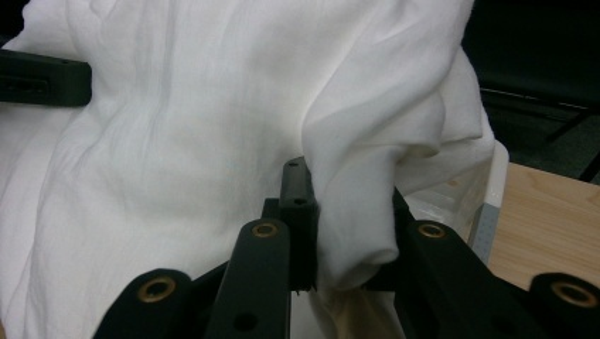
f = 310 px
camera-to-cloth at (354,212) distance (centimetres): 7.6
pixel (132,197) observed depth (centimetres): 11.9
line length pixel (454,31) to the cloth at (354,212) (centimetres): 5.9
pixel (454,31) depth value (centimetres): 8.6
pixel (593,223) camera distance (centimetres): 27.8
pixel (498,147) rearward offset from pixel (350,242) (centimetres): 17.0
